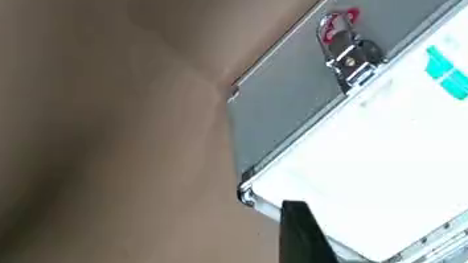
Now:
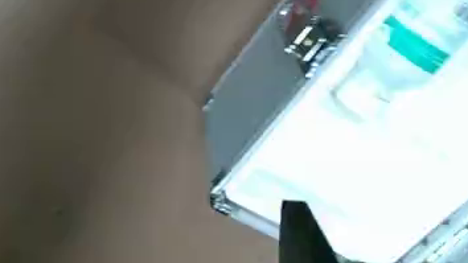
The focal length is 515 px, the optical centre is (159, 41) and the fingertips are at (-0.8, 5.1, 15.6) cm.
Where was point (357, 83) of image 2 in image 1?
[389, 100]
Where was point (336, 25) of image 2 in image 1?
[379, 49]
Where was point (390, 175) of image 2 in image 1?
[403, 181]
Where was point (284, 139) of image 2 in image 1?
[315, 146]
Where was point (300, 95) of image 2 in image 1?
[336, 110]
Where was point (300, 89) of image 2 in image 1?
[338, 105]
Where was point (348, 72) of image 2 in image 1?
[381, 89]
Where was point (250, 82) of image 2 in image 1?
[281, 85]
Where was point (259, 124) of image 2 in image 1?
[292, 132]
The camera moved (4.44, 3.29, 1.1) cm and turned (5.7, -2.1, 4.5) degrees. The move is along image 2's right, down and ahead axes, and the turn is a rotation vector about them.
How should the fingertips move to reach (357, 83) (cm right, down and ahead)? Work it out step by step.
In image 1: (389, 100)
Lens distortion: small
Corrected for the turn = (389, 100) rotated by (-5.7, 2.1, -4.5) degrees = (422, 134)
Disparity in x = 422 - 357 = 65 px
Pixels from centre = 422 - 159 = 263 px
Depth = (focal length * move right - pixels from centre * move ahead) / disparity = (515 * 4.44 - 263 * 1.1) / 65 = (2286.6 - 289.3) / 65 = 1997.3 / 65 = 30.7 cm
Right of the camera = (x - centre x) * depth / focal length = (357 - 159) * 30.7 / 515 = 11.8 cm
Down from the camera = (y - centre y) * depth / focal length = (83 - 41) * 30.7 / 515 = 2.5 cm
From the fingertips = (right, down, depth) - fingertips = (11.8, 2.5, 30.7) - (-0.8, 5.1, 15.6) = (12.6, -2.6, 15.1) cm
Between the fingers? no
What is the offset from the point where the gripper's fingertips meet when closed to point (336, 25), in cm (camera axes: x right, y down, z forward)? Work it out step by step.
In image 1: (379, 49)
Lens distortion: small
Corrected for the turn = (379, 49) rotated by (-5.7, 2.1, -4.5) degrees = (405, 83)
Disparity in x = 405 - 336 = 69 px
Pixels from centre = 405 - 159 = 246 px
Depth = (focal length * move right - pixels from centre * move ahead) / disparity = (515 * 4.44 - 246 * 1.1) / 69 = (2286.6 - 270.6) / 69 = 2016 / 69 = 29.2 cm
Right of the camera = (x - centre x) * depth / focal length = (336 - 159) * 29.2 / 515 = 10.0 cm
Down from the camera = (y - centre y) * depth / focal length = (25 - 41) * 29.2 / 515 = -0.9 cm
From the fingertips = (right, down, depth) - fingertips = (10.0, -0.9, 29.2) - (-0.8, 5.1, 15.6) = (10.8, -6.0, 13.6) cm
Between the fingers? no
